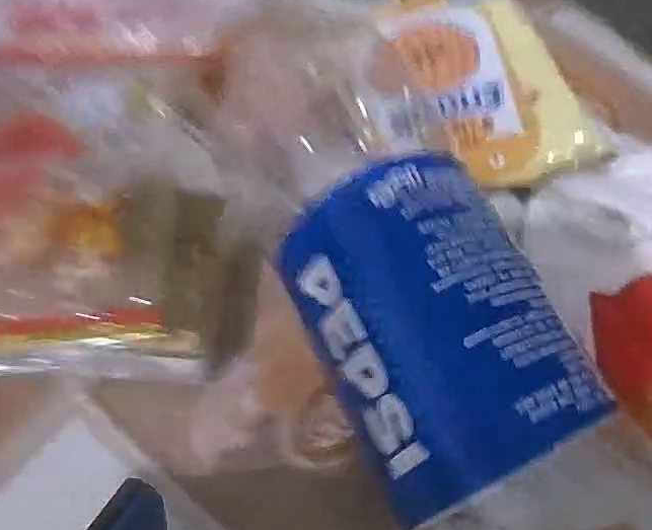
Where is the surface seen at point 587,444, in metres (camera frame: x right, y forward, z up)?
(0.091, 0.199, -0.063)

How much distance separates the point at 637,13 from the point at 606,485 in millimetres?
1534

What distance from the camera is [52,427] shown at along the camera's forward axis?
0.601 ft

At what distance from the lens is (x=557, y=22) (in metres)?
0.348

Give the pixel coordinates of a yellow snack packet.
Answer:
(483, 85)

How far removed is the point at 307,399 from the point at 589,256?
124mm

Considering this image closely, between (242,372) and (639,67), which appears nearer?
(242,372)

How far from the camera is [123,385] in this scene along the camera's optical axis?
19.4 centimetres

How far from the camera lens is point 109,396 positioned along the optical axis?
0.629 ft

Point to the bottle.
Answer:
(452,349)

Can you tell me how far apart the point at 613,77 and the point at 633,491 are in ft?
0.793

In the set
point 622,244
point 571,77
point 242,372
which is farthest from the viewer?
point 571,77

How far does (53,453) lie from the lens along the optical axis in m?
0.178

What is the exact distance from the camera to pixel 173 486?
17.8 centimetres

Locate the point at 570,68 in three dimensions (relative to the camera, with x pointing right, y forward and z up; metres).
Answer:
(0.134, 0.322, 0.114)

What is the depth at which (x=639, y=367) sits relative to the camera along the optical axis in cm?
21.1

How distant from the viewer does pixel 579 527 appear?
18.2 cm

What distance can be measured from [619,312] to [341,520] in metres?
0.132

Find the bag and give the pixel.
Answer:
[47, 237]
